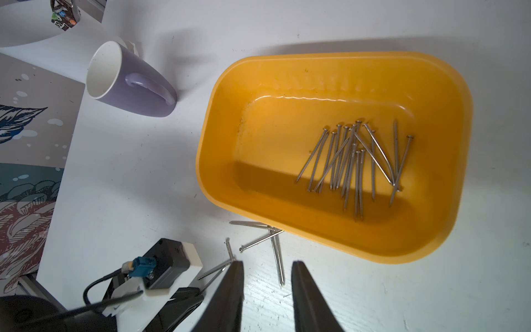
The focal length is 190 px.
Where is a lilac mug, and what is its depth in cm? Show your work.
Position in the image: (126, 84)
Endpoints: (116, 107), (146, 63)
Apparent size = √((146 − 116)² + (107 − 63)²) = 53 px
Real size ≈ 7.4 cm
Distance = focal length × real size ÷ apparent size = 190 × 7.4 ÷ 53 = 26.5 cm
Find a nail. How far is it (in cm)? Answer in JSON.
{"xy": [325, 129], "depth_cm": 23.2}
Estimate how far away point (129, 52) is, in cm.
26.1
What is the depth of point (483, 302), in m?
0.166
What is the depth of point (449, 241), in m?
0.179
